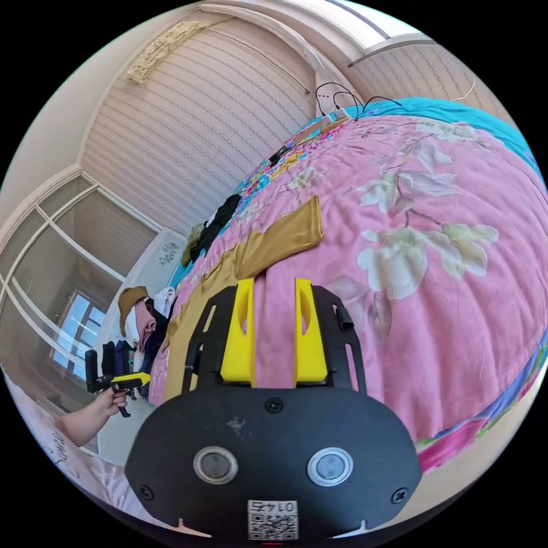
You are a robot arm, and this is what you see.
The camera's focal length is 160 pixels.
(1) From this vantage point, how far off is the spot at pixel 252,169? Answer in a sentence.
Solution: The camera's distance to the spot at pixel 252,169 comes out to 1.584 m.
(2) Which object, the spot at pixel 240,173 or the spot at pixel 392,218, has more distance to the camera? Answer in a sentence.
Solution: Comparing how far the spot at pixel 240,173 and the spot at pixel 392,218 are from the camera, the farther is the spot at pixel 240,173.
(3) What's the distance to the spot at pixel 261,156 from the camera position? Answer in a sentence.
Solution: From the lens, the spot at pixel 261,156 is about 1.477 m away.
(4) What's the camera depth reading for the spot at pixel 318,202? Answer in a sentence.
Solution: From the lens, the spot at pixel 318,202 is about 0.304 m away.
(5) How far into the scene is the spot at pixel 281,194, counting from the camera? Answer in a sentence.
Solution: The distance between the lens and the spot at pixel 281,194 is 0.468 m.
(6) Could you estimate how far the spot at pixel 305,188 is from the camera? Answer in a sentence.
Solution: In camera coordinates, the spot at pixel 305,188 has a depth of 0.398 m.
